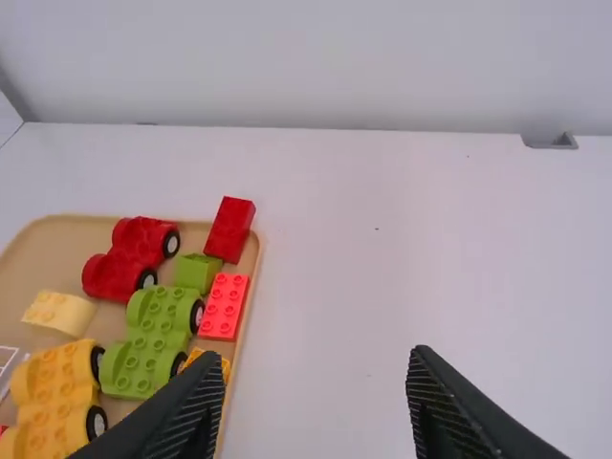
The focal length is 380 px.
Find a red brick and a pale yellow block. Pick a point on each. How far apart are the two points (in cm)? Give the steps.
Red brick: at (230, 230), depth ≈ 36.3 cm
Pale yellow block: at (60, 312), depth ≈ 32.2 cm
Difference across the image ≈ 15.7 cm
Depth difference = 36.3 - 32.2 = 4.1 cm
Total distance = sqrt(difference across the image^2 + depth difference^2) = sqrt(15.7^2 + 4.1^2) = 16.2 cm
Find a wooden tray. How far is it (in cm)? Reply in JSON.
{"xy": [33, 259], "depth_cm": 38.3}
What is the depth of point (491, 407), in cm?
6.3
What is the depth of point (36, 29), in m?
0.465
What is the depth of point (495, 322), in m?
0.323
